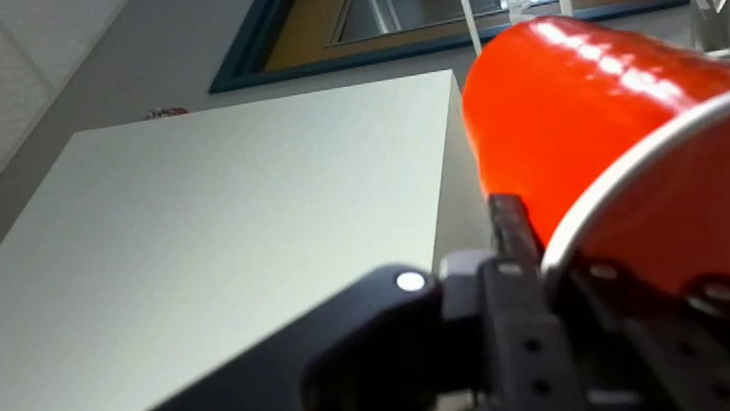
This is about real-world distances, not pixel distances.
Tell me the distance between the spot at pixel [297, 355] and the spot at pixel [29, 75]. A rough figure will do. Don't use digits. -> three hundred twenty-one centimetres
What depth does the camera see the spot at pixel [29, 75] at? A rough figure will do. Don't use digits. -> two hundred ninety-four centimetres
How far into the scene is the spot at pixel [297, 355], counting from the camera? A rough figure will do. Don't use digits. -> ten centimetres
